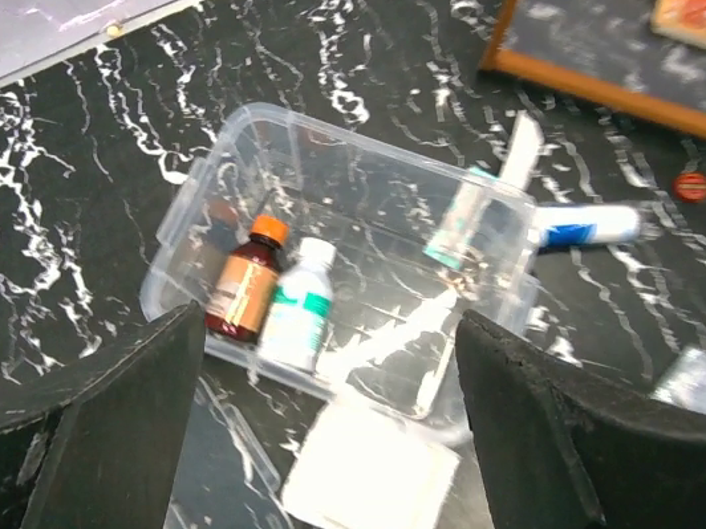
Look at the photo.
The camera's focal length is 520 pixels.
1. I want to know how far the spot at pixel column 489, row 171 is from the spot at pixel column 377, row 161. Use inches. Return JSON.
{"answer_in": 6.0}
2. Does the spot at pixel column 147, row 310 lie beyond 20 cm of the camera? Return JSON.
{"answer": true}
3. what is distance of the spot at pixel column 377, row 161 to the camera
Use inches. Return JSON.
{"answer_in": 14.0}
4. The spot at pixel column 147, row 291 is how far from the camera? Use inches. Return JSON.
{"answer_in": 12.2}
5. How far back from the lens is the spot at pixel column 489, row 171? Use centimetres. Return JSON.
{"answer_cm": 46.6}
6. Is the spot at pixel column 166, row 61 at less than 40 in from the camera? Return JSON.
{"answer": true}
